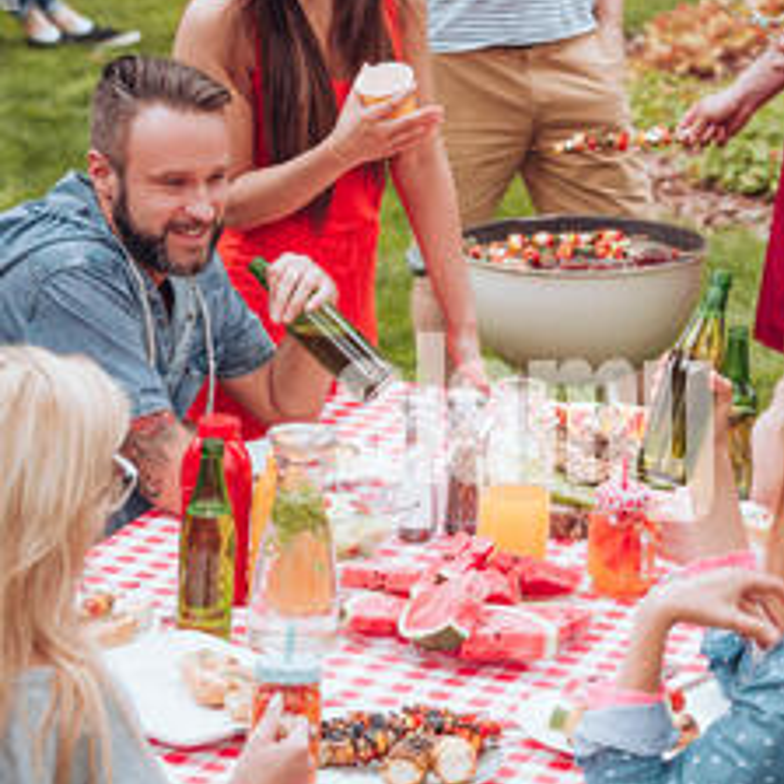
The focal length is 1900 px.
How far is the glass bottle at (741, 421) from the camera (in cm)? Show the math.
Opposite edges: (730, 325), (749, 495)
True size ≈ 29.8 cm
Apparent size = √((749 - 730)² + (495 - 325)²) = 171 px
Depth = focal length · true size / apparent size = 1900 · 29.8 / 171 = 331.1 cm
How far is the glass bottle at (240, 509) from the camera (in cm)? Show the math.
Opposite edges: (235, 416), (235, 605)
True size ≈ 27.4 cm
Apparent size = 605 - 416 = 189 px
Depth = focal length · true size / apparent size = 1900 · 27.4 / 189 = 275.4 cm
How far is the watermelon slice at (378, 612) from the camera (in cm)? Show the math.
Opposite edges: (343, 608), (404, 608)
True size ≈ 8.5 cm
Apparent size = 404 - 343 = 61 px
Depth = focal length · true size / apparent size = 1900 · 8.5 / 61 = 264.8 cm
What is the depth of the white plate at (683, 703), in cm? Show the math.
Opposite edges: (523, 730), (725, 705)
True size ≈ 25.8 cm
Apparent size = √((725 - 523)² + (730 - 705)²) = 204 px
Depth = focal length · true size / apparent size = 1900 · 25.8 / 204 = 240.3 cm
